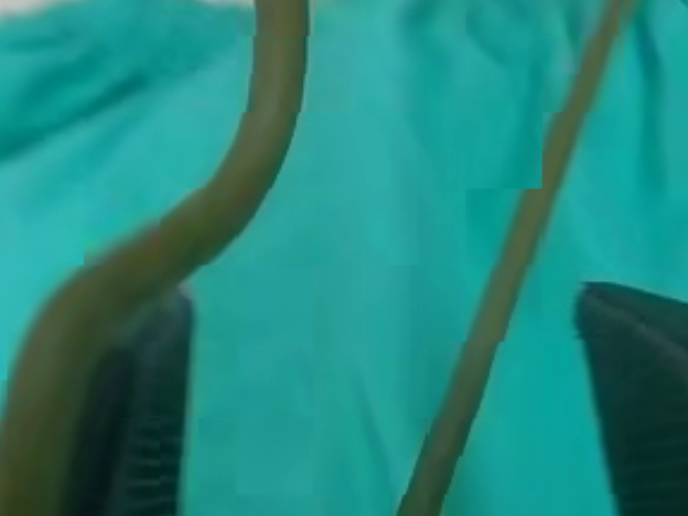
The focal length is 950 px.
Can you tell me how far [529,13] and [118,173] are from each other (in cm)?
10.5

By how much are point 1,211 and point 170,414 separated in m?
0.135

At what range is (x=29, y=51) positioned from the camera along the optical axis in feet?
0.799

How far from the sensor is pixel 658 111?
0.214 m

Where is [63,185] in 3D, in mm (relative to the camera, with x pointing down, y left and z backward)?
(-16, 62, -204)

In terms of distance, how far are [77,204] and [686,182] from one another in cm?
13.3

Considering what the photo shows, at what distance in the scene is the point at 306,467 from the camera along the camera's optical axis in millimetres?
178

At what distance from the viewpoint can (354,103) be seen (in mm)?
201

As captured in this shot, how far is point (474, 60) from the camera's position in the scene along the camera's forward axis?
219 mm

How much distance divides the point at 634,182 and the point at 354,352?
0.249 feet

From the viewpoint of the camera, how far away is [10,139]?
9.47 inches

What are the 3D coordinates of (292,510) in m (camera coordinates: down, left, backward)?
(0.047, 0.010, -0.177)

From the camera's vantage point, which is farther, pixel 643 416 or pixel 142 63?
pixel 142 63

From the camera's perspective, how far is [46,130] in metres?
0.244

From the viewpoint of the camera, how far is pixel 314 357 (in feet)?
0.601

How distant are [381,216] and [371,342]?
0.026 m

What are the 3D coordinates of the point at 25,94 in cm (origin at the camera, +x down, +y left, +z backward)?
(-4.3, 8.3, -24.1)

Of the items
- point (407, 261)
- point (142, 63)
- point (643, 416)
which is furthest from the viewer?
point (142, 63)

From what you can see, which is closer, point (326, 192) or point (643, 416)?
point (643, 416)

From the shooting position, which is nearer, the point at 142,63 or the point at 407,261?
the point at 407,261

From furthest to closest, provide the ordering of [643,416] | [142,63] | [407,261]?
[142,63] → [407,261] → [643,416]

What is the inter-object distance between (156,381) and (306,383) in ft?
0.340

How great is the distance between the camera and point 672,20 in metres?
0.222
